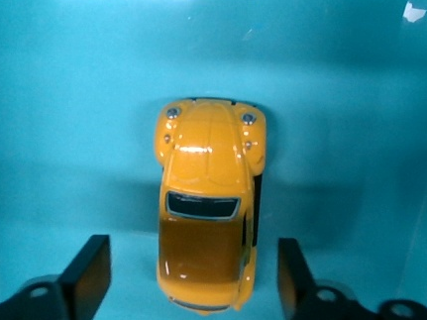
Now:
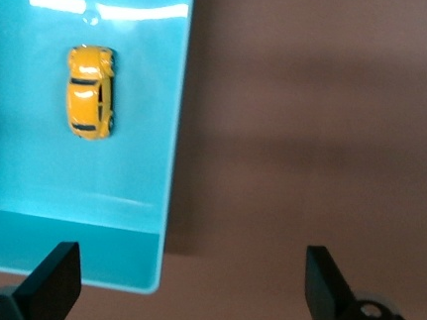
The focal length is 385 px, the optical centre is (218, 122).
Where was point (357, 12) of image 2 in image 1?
out of view
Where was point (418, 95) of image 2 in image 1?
out of view
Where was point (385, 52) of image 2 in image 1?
out of view
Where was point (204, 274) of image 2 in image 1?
out of view
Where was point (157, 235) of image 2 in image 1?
out of view
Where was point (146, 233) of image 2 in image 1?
out of view
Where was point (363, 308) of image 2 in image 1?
on the gripper
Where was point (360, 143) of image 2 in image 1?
out of view
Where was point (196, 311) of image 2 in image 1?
out of view
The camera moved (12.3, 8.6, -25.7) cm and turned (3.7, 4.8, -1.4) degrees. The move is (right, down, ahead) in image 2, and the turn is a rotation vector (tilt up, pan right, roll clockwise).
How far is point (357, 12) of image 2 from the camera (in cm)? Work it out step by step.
In image 1: out of view, so can't triangulate
Depth by eye ≈ 41.2 cm
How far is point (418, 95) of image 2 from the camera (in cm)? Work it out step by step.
In image 1: out of view, so can't triangulate
Depth by eye ≈ 43.0 cm
